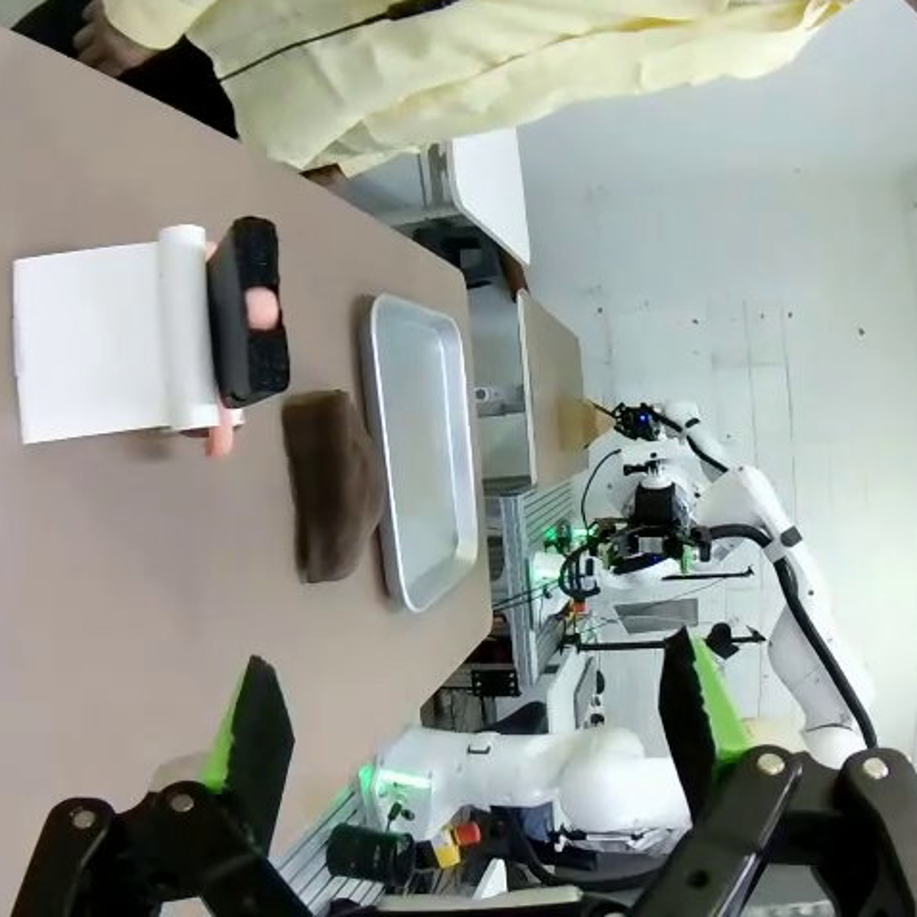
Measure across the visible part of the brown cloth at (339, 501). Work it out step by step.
Physical span: about 16.8 cm
Endpoints: (327, 393), (348, 574)
Span in the image = sqrt((348 - 327)^2 + (574 - 393)^2) = 182 px
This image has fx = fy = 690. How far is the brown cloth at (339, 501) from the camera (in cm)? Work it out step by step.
Distance = focal length * physical span / span in the image = 690 * 16.8 / 182 = 63.7 cm
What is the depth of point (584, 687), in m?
2.702
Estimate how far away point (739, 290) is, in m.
3.682
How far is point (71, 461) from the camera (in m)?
0.357
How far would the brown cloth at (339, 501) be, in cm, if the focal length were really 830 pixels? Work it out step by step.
Distance = focal length * physical span / span in the image = 830 * 16.8 / 182 = 76.6 cm
